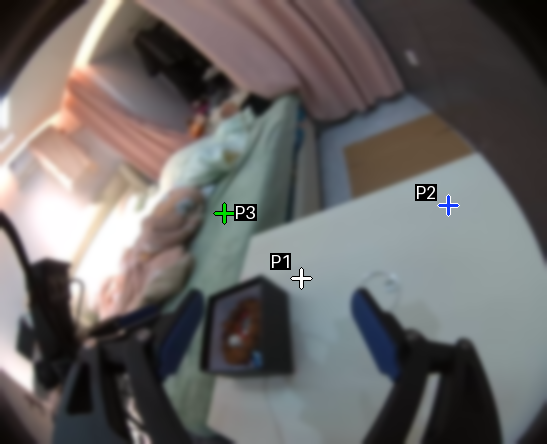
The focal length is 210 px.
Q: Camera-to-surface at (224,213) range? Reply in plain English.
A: I'd estimate 59.5 cm.
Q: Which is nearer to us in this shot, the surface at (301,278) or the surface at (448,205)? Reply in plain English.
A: The surface at (448,205) is closer.
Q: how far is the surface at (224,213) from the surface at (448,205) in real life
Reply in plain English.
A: Estimated: 54.2 cm.
